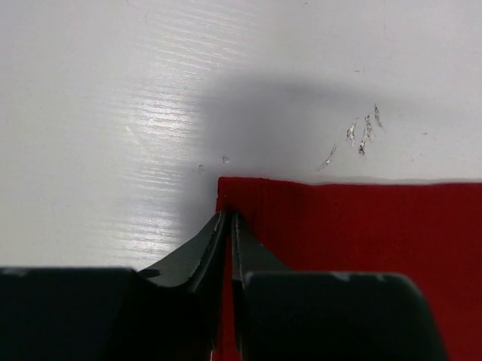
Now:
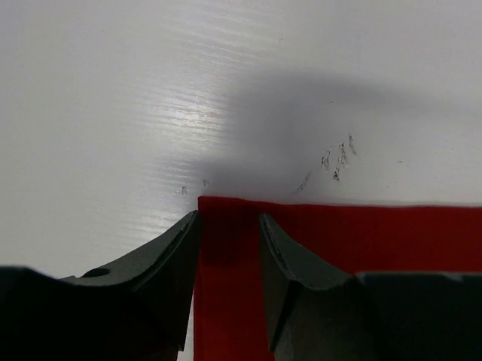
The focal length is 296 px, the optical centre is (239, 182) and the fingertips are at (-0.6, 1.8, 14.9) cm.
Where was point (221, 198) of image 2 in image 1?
[244, 178]
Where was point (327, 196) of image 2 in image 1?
[354, 172]
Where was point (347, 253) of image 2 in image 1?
[374, 233]
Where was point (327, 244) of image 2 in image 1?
[353, 224]
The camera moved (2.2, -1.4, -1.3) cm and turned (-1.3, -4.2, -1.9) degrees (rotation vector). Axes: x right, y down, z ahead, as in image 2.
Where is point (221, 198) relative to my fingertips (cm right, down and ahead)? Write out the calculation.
Match in image 1: (244, 178)
Lens distortion: small
Without the rotation = (244, 178) rotated by (1.3, 4.2, 1.9) degrees = (266, 172)
Shift in x = 266 - 221 = 45 px
Pixels from centre = 266 - 239 = 27 px
Depth = (focal length * move right - pixels from centre * move ahead) / shift = (296 * 2.2 - 27 * (-1.3)) / 45 = (651.2 - (-35.1)) / 45 = 686.3 / 45 = 15.3 cm
Right of the camera = (x - centre x) * depth / focal length = (221 - 239) * 15.3 / 296 = -0.9 cm
Down from the camera = (y - centre y) * depth / focal length = (198 - 182) * 15.3 / 296 = 0.8 cm
From the fingertips = (right, down, depth) - fingertips = (-0.9, 0.8, 15.3) - (-0.6, 1.8, 14.9) = (-0.3, -1.0, 0.4) cm
Is that point where the fingertips would close? maybe
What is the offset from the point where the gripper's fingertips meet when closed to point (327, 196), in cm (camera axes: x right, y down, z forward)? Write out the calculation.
Match in image 1: (354, 172)
Lens distortion: small
Without the rotation = (354, 172) rotated by (1.3, 4.2, 1.9) degrees = (380, 169)
Shift in x = 380 - 327 = 53 px
Pixels from centre = 380 - 239 = 141 px
Depth = (focal length * move right - pixels from centre * move ahead) / shift = (296 * 2.2 - 141 * (-1.3)) / 53 = (651.2 - (-183.3)) / 53 = 834.5 / 53 = 15.7 cm
Right of the camera = (x - centre x) * depth / focal length = (327 - 239) * 15.7 / 296 = 4.7 cm
Down from the camera = (y - centre y) * depth / focal length = (196 - 182) * 15.7 / 296 = 0.7 cm
From the fingertips = (right, down, depth) - fingertips = (4.7, 0.7, 15.7) - (-0.6, 1.8, 14.9) = (5.3, -1.1, 0.8) cm
Is that point where the fingertips would close? no
